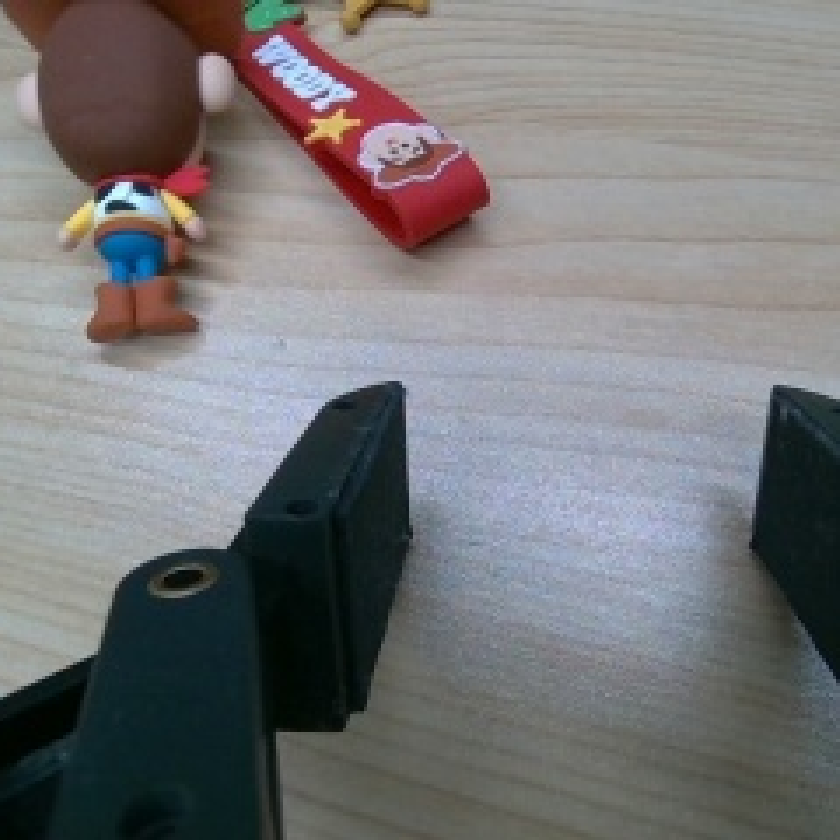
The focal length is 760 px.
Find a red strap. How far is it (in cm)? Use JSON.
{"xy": [404, 169], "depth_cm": 12.6}
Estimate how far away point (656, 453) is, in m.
0.116
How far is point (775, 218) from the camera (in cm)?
14.0
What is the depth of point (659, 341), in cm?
12.6
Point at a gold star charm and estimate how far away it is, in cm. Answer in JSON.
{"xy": [337, 124], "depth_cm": 13.6}
